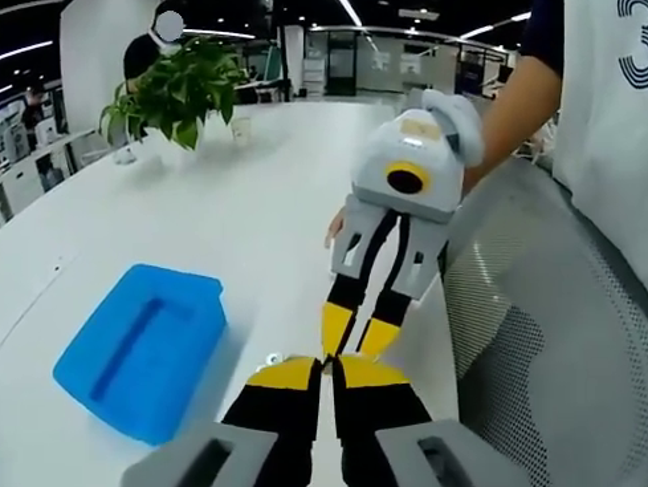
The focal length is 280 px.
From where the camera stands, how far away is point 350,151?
738mm

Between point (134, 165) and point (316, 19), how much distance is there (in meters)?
5.566

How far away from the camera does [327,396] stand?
0.209 meters

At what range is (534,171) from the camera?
243 mm

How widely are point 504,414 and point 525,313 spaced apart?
0.355 feet

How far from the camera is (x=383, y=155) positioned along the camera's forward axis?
0.518 feet

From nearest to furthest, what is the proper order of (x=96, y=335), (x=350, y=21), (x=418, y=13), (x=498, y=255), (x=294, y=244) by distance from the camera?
1. (x=96, y=335)
2. (x=498, y=255)
3. (x=294, y=244)
4. (x=418, y=13)
5. (x=350, y=21)

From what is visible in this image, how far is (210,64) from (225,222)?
17.18 inches

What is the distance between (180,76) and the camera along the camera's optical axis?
48.3 cm

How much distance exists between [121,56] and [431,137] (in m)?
3.342

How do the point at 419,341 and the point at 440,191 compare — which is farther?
the point at 419,341

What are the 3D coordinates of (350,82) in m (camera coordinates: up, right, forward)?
(3.316, 0.560, 5.079)

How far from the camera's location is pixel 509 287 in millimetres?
260

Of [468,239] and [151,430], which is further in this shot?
[468,239]

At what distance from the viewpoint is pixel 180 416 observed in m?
0.178

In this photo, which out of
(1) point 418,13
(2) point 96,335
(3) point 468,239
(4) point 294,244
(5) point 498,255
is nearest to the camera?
(2) point 96,335

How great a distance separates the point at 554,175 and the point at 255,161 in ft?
2.124

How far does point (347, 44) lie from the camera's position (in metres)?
4.625

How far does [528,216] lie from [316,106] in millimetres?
1501

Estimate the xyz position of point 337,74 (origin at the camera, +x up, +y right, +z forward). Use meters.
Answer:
(3.493, 0.286, 5.039)

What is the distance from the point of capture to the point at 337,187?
0.540 metres

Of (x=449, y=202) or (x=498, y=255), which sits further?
(x=498, y=255)

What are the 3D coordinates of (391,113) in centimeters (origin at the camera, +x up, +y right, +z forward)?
(68.1, 35.9, 132.4)
